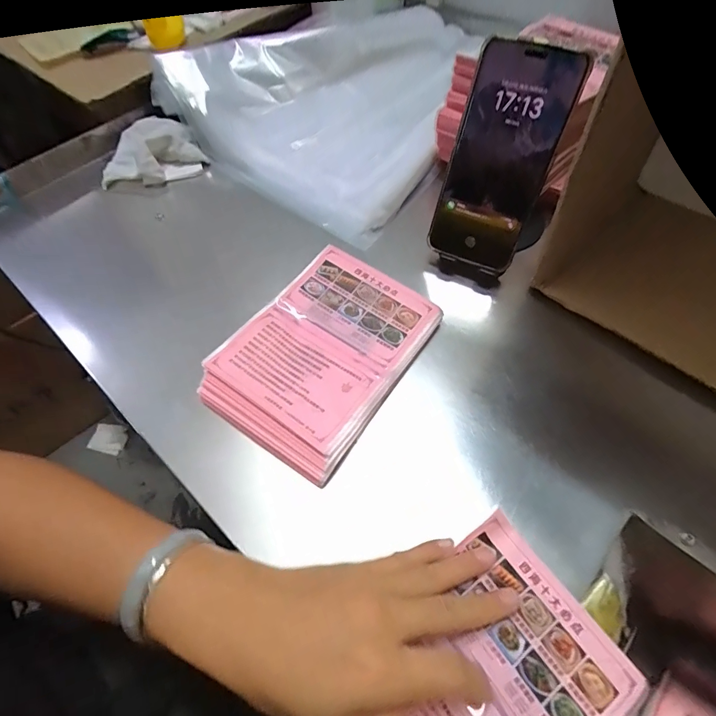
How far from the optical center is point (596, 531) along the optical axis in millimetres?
266

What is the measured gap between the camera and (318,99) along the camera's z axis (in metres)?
0.509

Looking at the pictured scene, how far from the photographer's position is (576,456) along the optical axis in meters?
0.293

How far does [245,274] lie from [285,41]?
376mm

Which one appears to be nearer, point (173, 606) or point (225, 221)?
point (173, 606)

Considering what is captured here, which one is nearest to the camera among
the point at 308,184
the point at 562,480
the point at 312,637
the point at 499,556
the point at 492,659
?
the point at 312,637

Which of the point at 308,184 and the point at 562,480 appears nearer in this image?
the point at 562,480

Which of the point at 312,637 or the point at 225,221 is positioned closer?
the point at 312,637

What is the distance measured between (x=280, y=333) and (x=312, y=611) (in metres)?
0.204

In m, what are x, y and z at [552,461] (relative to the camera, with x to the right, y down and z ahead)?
(0.139, 0.074, 0.293)

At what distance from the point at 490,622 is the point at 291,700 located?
0.117 m

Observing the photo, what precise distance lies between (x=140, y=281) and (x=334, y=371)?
55.4 centimetres

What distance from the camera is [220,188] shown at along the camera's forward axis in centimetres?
53.0

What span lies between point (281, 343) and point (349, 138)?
289 mm

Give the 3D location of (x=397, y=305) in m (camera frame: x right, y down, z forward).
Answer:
(0.034, -0.045, 0.351)

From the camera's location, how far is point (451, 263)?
0.382 meters

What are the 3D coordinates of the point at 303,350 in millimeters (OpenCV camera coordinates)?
(-44, -6, 331)

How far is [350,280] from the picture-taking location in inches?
14.39

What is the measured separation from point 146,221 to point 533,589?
1.996ft

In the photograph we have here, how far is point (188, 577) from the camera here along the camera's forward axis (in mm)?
223

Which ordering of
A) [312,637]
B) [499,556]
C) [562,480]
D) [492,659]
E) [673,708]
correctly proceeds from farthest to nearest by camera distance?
1. [673,708]
2. [562,480]
3. [499,556]
4. [492,659]
5. [312,637]

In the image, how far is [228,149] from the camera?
0.508m

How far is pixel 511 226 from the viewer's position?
344mm
